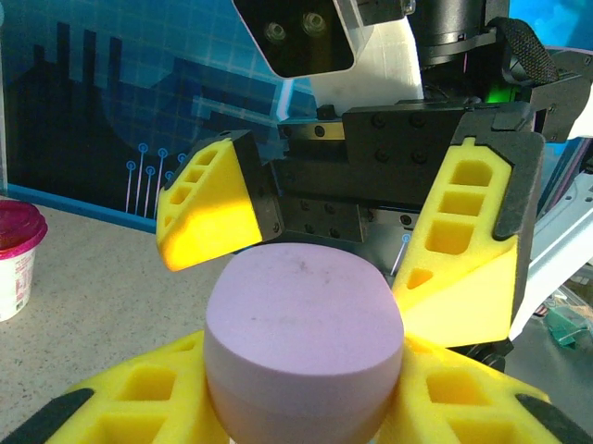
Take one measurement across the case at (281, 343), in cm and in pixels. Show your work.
Actual span ≈ 3.5 cm
Endpoints: (204, 343), (403, 343)
Apparent span = 403 − 204 = 199 px
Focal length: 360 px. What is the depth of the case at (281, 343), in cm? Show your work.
Depth = focal length × actual span / apparent span = 360 × 3.5 / 199 = 6.3 cm
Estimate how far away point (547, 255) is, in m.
0.36
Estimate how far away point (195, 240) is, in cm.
15.8
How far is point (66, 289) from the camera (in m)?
0.46
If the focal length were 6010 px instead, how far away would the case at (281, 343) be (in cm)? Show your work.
Depth = focal length × actual span / apparent span = 6010 × 3.5 / 199 = 105.7 cm
